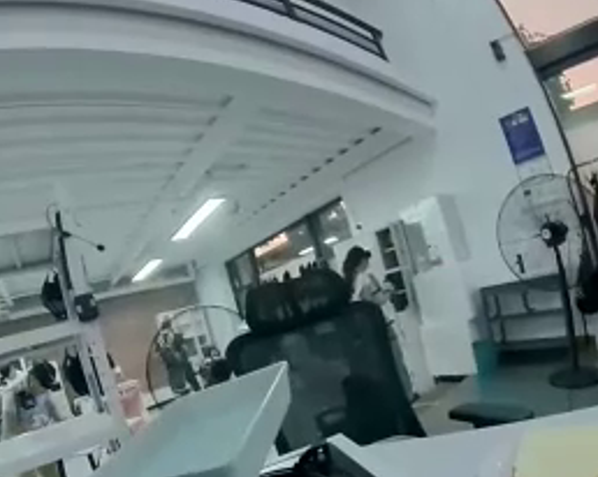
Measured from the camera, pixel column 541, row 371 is two hundred thirty-six centimetres away.
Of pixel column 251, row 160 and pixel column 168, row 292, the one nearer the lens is pixel column 251, row 160.
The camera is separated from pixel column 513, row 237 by three hundred three centimetres.
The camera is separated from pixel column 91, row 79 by one hundred sixty-eight centimetres.
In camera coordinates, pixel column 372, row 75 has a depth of two hundred ninety-three centimetres.
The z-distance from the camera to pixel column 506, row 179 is three hundred ten centimetres.
